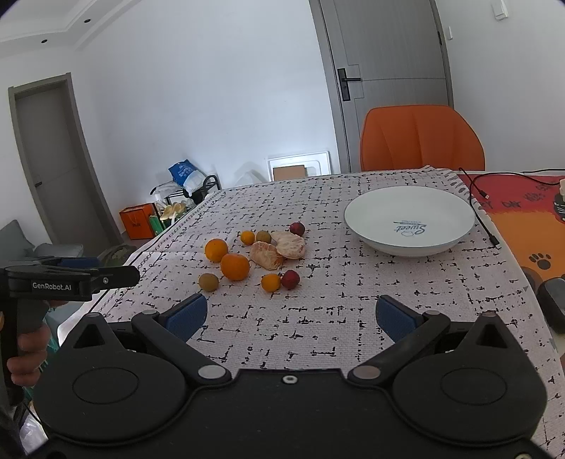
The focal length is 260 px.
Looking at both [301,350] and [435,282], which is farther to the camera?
[435,282]

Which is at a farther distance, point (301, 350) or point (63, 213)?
point (63, 213)

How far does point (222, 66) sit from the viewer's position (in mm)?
1647

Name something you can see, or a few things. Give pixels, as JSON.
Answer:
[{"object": "black cable", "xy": [493, 239]}]

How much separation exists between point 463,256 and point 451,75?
1727 millimetres

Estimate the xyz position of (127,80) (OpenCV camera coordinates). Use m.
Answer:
(-1.495, -1.404, 1.776)

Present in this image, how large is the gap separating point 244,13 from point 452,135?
166.7 cm

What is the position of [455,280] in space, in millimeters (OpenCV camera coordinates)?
(201, 57, 272)

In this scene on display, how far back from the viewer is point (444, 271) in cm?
29.1

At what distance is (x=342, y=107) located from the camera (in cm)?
165.3

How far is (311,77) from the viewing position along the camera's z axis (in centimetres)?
159.6

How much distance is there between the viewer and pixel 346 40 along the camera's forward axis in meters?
1.398

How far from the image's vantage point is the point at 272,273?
36.9 centimetres

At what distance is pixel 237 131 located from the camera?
6.251 ft

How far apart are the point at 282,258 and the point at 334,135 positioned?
63.50 inches

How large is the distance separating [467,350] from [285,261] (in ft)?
1.094

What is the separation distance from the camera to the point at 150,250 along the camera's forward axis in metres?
0.508

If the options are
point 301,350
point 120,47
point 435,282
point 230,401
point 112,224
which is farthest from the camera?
point 112,224
